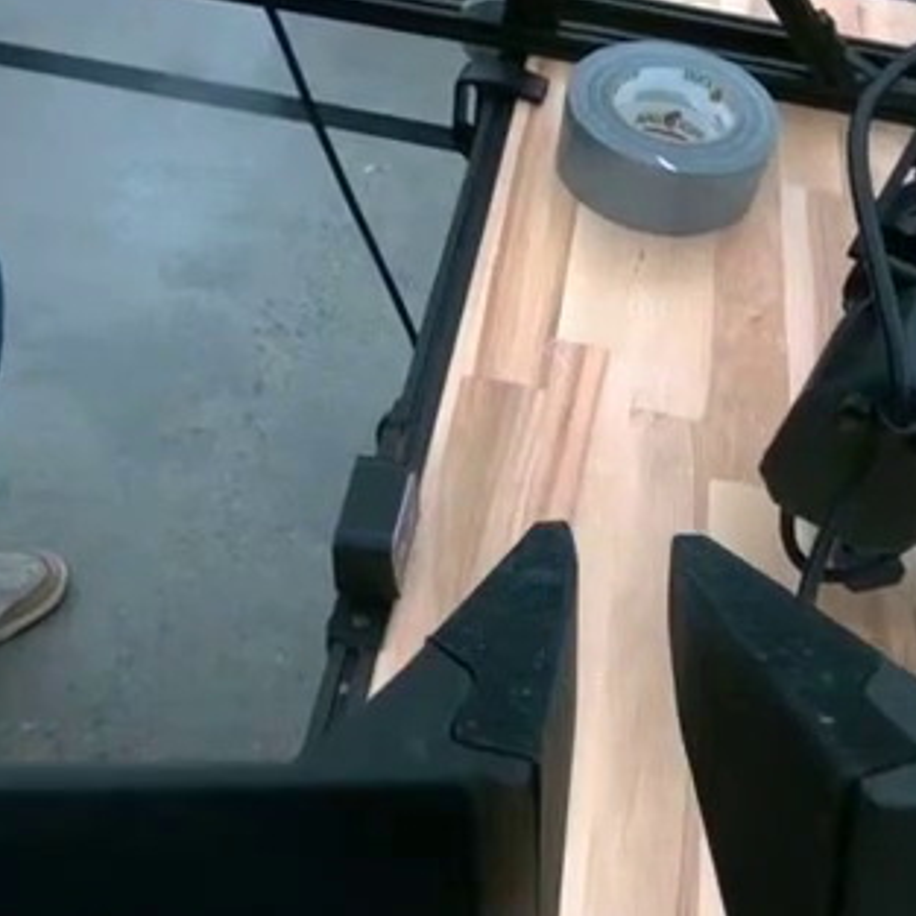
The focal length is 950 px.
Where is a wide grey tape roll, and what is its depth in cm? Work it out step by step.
Location: (671, 118)
Opposite edges: (566, 118), (767, 158)
Size in pixels = sqrt((767 - 566)**2 + (158 - 118)**2) = 205 px
Real size ~ 12.4 cm
Depth = focal length * real size / size in pixels = 950 * 12.4 / 205 = 57.5 cm
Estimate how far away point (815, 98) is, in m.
0.691
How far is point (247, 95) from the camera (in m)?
1.846
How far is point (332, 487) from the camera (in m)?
1.339
